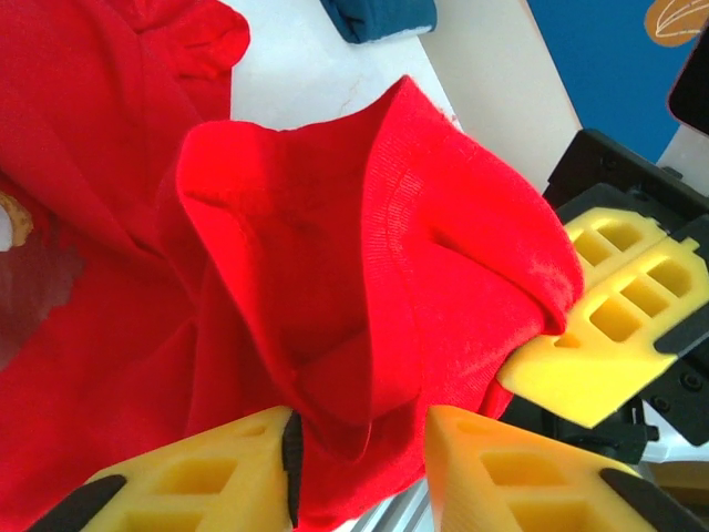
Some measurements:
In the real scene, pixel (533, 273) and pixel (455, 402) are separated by 3.6 centimeters, point to point.
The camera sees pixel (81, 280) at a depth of 21.8 centimeters.
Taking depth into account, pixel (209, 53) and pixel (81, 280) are 20.7 centimeters apart.
